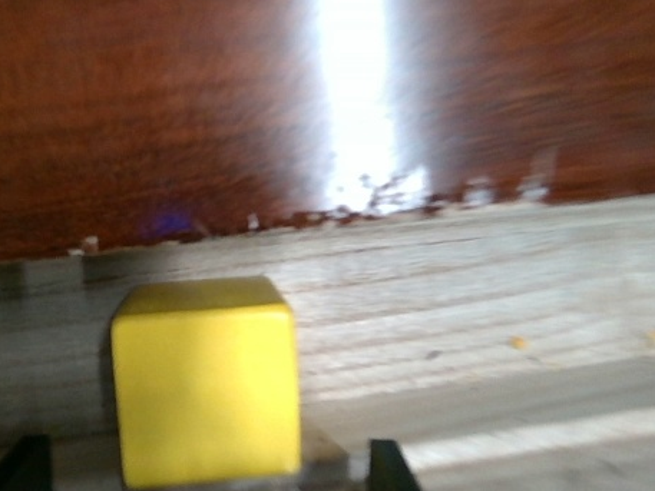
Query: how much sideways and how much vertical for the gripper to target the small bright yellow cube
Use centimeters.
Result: Left: 0.2 cm, then up: 3.5 cm.
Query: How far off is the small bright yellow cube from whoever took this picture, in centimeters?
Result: Approx. 14.9 cm.
